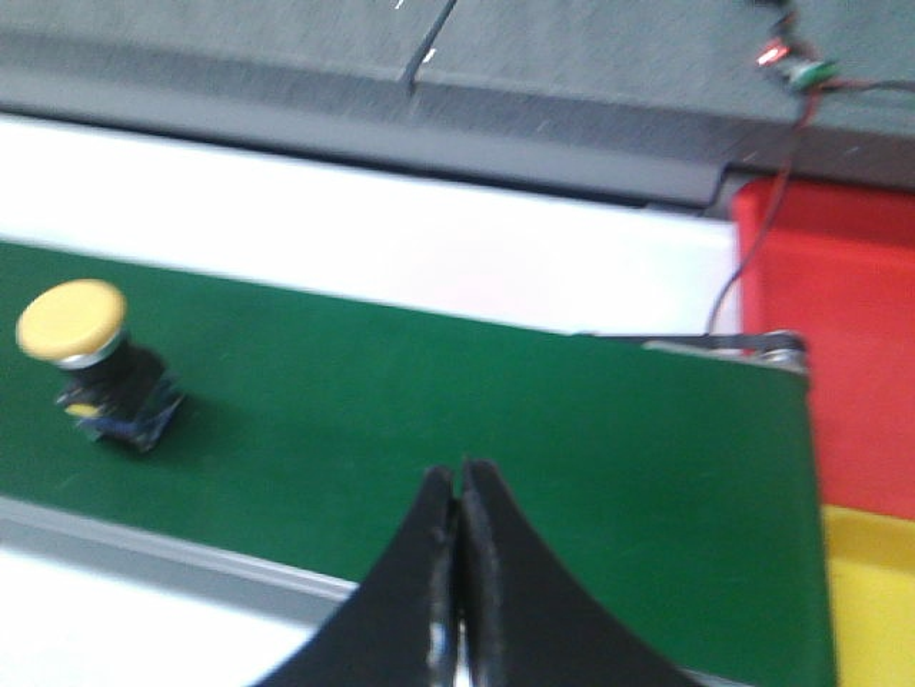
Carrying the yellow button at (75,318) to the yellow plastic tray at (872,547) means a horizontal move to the right in the frame.
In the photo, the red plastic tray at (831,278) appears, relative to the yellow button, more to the right.
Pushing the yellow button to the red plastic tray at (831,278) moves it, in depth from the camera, farther
